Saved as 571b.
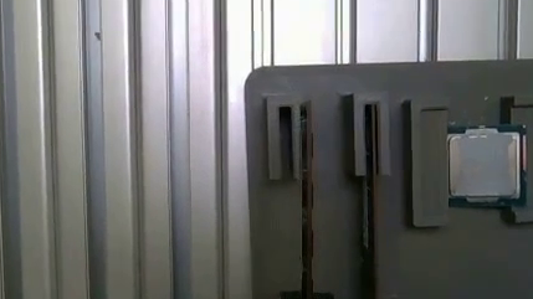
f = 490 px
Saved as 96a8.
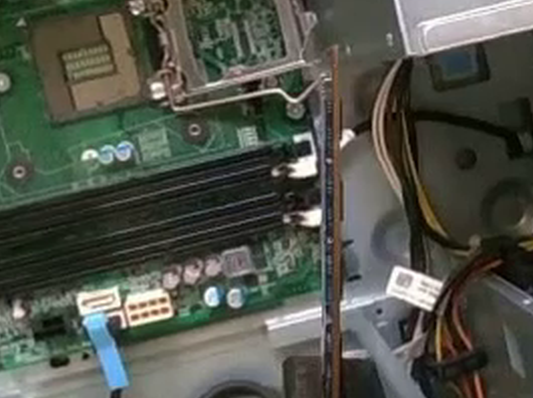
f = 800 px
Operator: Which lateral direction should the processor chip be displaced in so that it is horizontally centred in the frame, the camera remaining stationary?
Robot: Right
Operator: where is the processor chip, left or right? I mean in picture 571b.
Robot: Right
